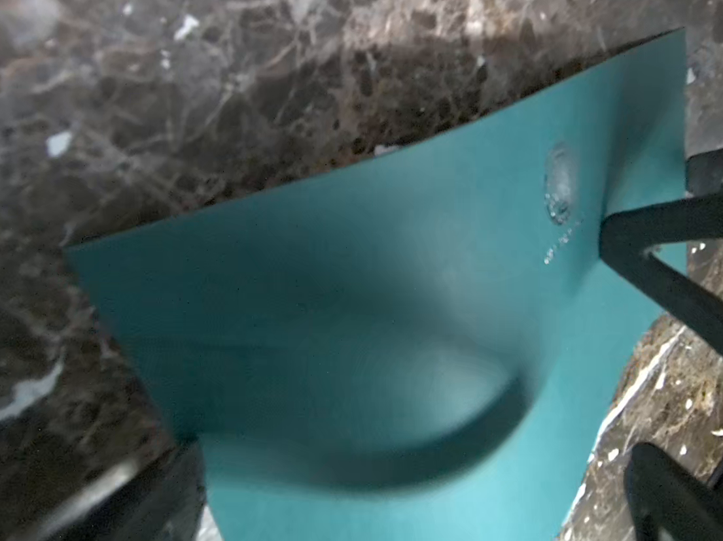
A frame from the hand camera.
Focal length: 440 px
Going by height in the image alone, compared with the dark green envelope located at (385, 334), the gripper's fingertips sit lower.
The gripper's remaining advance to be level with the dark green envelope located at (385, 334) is 2.6 cm.
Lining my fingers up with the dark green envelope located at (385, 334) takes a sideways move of 0.4 cm to the left.
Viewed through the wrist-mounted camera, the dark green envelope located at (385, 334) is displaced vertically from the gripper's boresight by 1.1 cm up.
